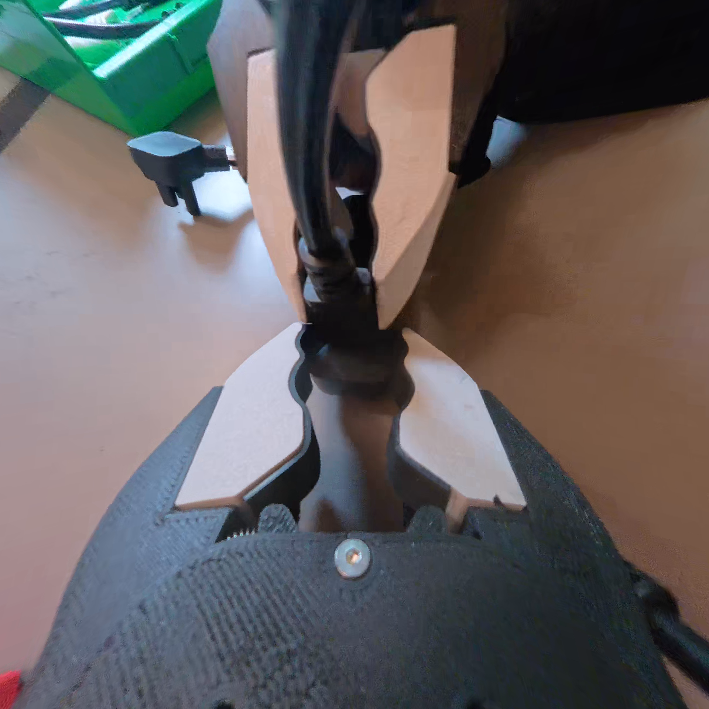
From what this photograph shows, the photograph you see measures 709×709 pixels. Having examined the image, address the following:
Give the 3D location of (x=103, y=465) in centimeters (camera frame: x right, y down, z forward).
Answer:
(-13.4, 5.9, 15.8)

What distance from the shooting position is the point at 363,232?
0.537ft

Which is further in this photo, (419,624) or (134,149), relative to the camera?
(134,149)

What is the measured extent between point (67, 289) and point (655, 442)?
352 mm

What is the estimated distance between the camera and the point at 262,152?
10.6 cm

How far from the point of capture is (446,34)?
0.291 ft

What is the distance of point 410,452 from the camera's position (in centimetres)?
7.3

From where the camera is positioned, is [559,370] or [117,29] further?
[117,29]

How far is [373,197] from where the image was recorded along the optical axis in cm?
9.9

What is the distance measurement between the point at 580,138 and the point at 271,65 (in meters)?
0.223

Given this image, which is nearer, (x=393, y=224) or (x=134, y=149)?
(x=393, y=224)

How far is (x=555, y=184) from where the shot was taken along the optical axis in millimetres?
198

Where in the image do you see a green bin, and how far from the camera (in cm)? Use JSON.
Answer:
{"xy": [115, 76], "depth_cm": 19.7}

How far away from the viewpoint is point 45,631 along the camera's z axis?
13.4 centimetres

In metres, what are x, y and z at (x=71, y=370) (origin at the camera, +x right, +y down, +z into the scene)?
(-0.170, 0.010, 0.179)

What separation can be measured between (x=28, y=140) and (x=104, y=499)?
12.77 inches

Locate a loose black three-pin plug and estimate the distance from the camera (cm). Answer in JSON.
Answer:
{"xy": [168, 161], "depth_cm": 17.5}

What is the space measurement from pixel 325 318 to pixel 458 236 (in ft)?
0.415

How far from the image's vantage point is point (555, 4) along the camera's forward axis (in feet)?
0.600

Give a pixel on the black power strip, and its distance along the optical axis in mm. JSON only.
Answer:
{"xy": [353, 368], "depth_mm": 131}

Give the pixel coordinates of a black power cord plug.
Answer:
[332,276]
